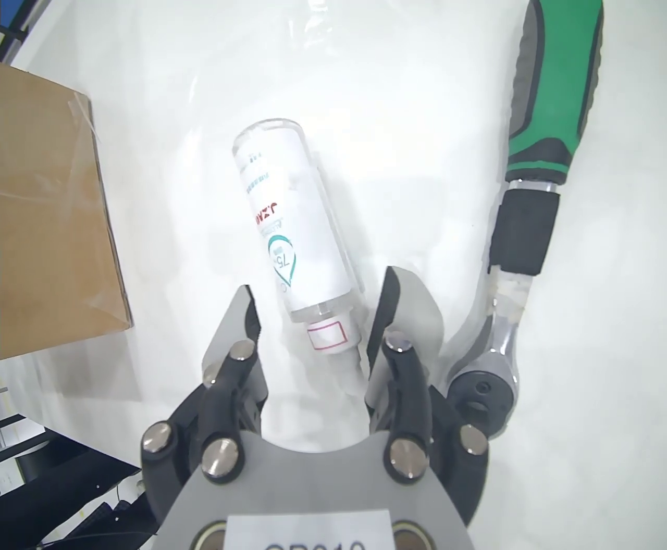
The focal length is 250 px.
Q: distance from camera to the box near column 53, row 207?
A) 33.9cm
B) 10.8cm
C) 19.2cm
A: C
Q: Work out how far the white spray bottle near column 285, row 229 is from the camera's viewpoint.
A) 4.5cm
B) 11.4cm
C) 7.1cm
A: B
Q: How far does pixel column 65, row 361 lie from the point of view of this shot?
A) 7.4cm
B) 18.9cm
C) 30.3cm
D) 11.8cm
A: C
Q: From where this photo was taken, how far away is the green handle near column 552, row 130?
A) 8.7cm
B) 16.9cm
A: A
